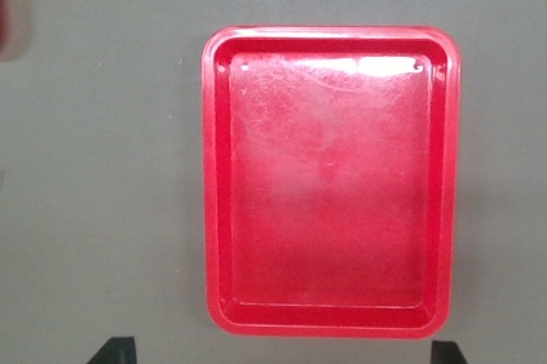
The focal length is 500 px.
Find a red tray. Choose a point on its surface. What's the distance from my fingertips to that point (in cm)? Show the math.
Where the fingertips would meet: pixel (288, 351), depth: about 16.4 cm
Red tray: pixel (331, 123), depth: about 54.7 cm
Forward = object depth - fingertip depth = 54.7 - 16.4 = 38.3 cm
Right of the fingertips: about 2.2 cm
Down from the fingertips: about -11.1 cm
Total distance = sqrt(forward^2 + right^2 + down^2) = sqrt(38.3^2 + 2.2^2 + (-11.1)^2) = 39.9 cm
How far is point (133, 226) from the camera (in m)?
0.572
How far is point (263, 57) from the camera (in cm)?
53.9
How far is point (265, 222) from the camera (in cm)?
56.5
